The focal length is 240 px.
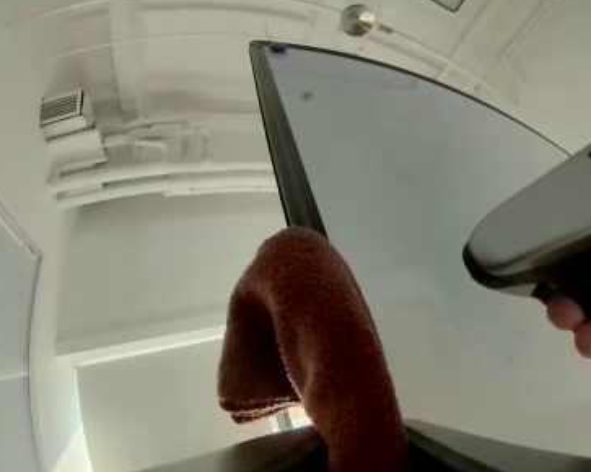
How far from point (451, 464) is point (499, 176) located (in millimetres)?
359

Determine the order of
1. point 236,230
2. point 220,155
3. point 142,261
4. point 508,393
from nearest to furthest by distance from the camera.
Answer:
point 508,393
point 142,261
point 236,230
point 220,155

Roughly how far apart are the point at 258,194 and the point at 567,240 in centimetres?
229.8

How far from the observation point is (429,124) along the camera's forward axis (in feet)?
0.993

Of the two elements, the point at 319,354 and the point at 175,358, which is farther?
the point at 175,358

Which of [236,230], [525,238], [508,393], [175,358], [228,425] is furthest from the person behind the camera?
[236,230]

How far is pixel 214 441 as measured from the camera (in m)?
1.197

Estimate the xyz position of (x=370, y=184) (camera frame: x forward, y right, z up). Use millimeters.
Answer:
(198, 59, 43)

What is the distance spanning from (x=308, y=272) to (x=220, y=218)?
2.075m

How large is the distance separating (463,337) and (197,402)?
1.729m

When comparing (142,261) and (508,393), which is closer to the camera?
(508,393)

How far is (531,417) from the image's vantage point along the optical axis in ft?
0.295

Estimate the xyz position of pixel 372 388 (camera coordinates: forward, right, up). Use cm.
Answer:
(6.0, 2.1, -4.4)

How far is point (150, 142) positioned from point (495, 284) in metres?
2.102

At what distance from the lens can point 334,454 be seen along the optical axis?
0.180 feet

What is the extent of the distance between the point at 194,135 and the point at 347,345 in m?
2.133

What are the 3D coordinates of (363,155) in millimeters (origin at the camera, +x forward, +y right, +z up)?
(222, 59, 75)

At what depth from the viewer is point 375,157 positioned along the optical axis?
22.4cm

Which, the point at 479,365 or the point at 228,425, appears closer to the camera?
the point at 479,365

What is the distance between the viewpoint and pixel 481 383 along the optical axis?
106mm

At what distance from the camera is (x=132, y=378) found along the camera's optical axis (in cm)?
137.0

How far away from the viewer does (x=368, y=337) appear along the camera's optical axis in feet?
0.226

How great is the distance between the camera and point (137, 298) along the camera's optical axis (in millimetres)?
1580
